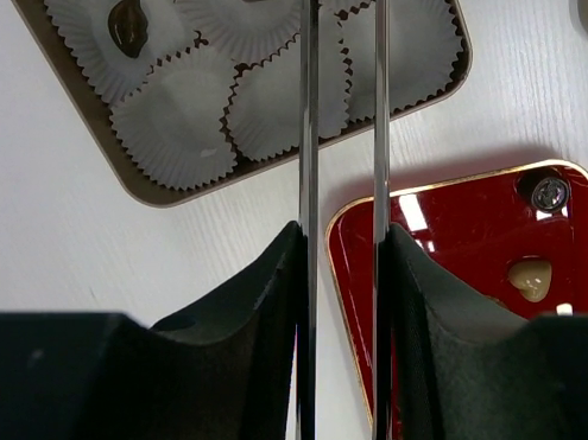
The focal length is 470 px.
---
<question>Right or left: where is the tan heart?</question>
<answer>right</answer>
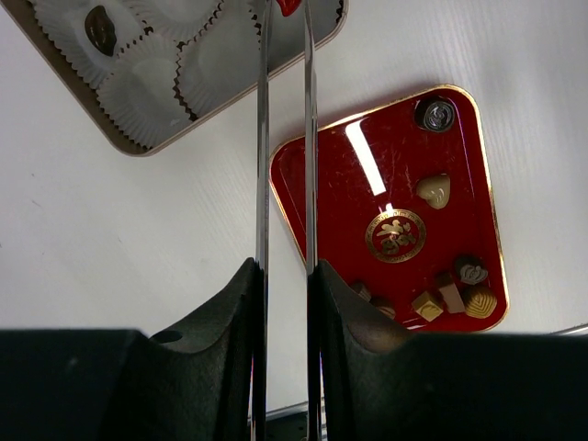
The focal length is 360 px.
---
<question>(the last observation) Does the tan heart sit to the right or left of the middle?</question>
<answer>right</answer>
